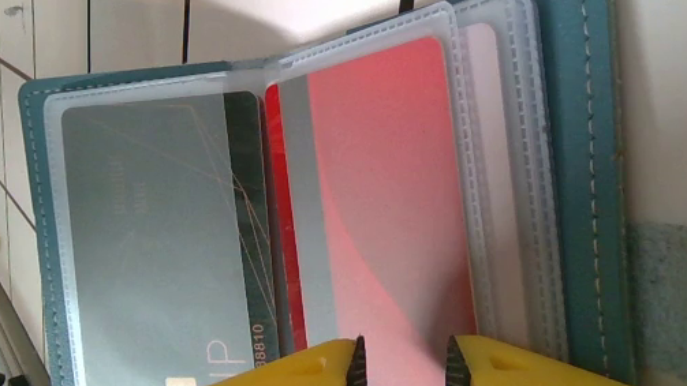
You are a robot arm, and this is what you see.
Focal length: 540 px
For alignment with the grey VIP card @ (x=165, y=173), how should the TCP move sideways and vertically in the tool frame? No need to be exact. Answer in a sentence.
To face the grey VIP card head-on, the hand should translate 58 mm left and 13 mm up.
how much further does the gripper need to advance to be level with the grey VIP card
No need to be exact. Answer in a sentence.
Ignoring sideways offset, the grey VIP card is ahead of the fingertips along the gripper's axis by 48 mm.
